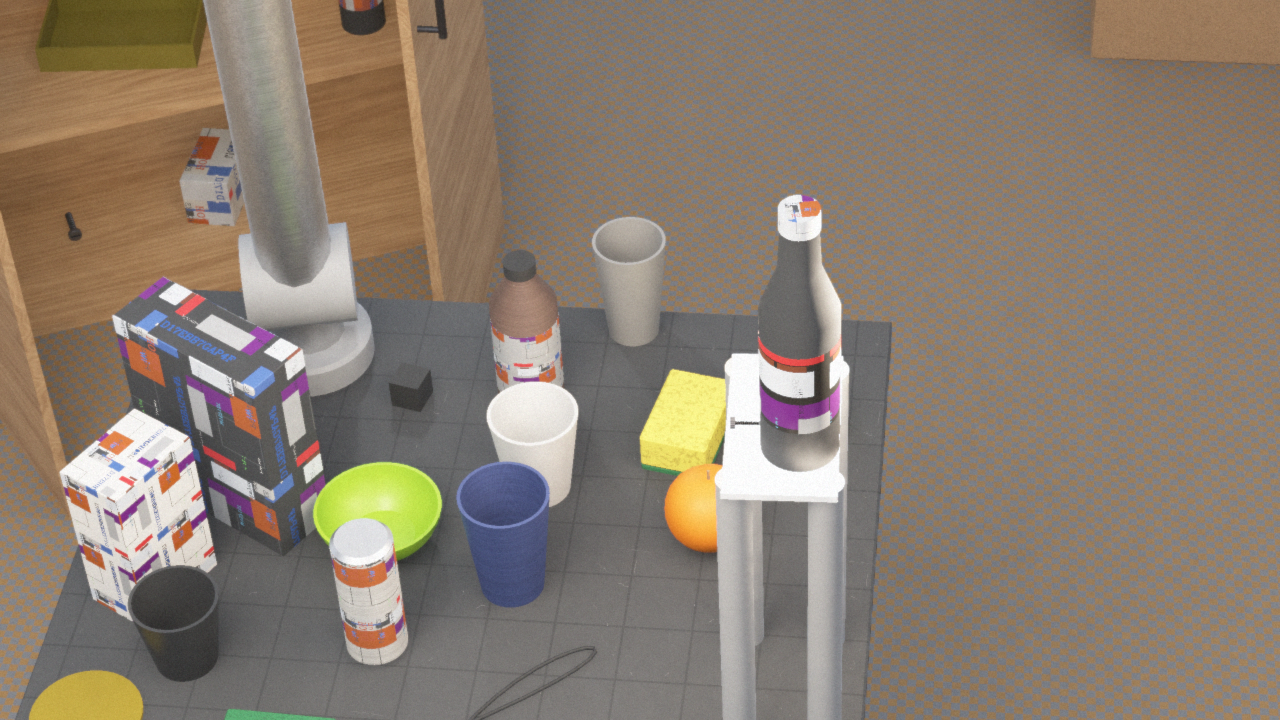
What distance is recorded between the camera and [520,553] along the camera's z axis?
2.315m

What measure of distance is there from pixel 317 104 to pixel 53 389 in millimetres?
619

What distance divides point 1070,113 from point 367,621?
6.617ft

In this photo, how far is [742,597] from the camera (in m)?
2.102

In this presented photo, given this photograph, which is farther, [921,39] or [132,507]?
[921,39]

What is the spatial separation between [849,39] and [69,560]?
1.476m

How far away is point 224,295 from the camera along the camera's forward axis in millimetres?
2688

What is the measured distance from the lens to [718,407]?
8.150 ft

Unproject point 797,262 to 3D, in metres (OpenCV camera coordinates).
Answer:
(0.111, -0.069, 1.912)

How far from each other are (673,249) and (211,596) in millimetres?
1604

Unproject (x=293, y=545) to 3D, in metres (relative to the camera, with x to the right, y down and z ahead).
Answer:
(-0.310, 0.166, 2.430)

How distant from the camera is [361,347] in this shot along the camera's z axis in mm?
2576

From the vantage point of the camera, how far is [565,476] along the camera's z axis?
2.440m

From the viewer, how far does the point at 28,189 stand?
12.901ft

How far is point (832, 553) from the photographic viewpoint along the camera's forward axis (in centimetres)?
206.0

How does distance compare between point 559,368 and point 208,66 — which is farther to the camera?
point 208,66
